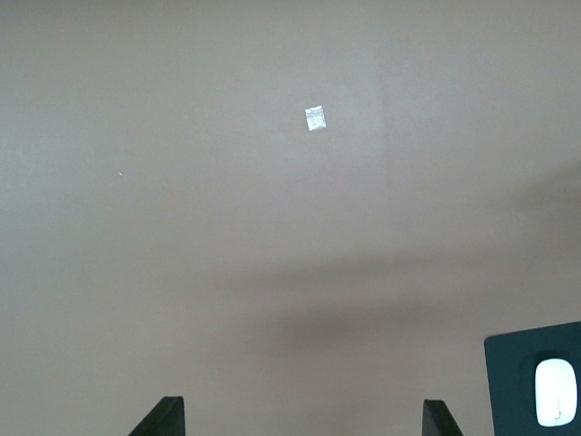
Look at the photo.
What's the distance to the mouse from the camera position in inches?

24 inches.

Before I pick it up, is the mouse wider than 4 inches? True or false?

False.

